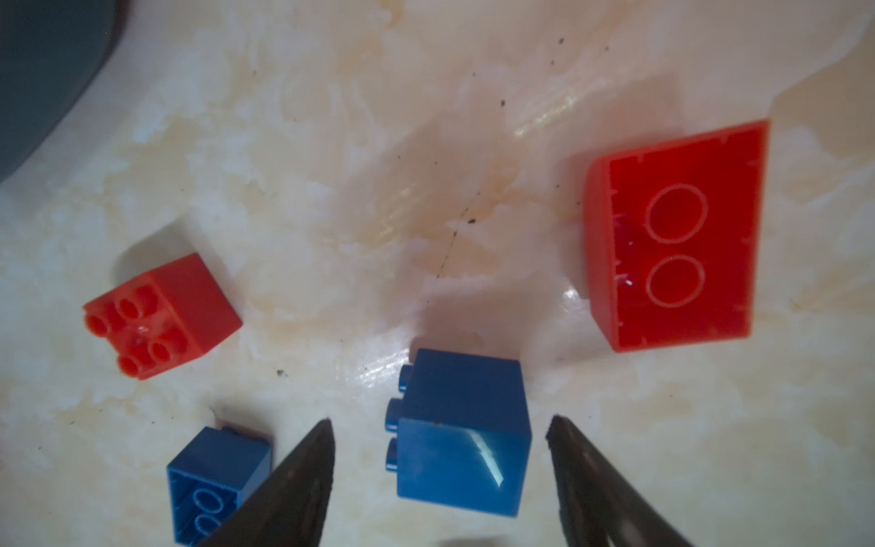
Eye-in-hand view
Scanning the picture right to left like Arabic text, which would you reach first, the red lego at column 672, row 198 or the blue brick at column 457, row 454?
Options: the red lego | the blue brick
Answer: the red lego
Which half of the photo should I crop off to remove the red lego at column 672, row 198, left or right?
Options: right | left
Answer: right
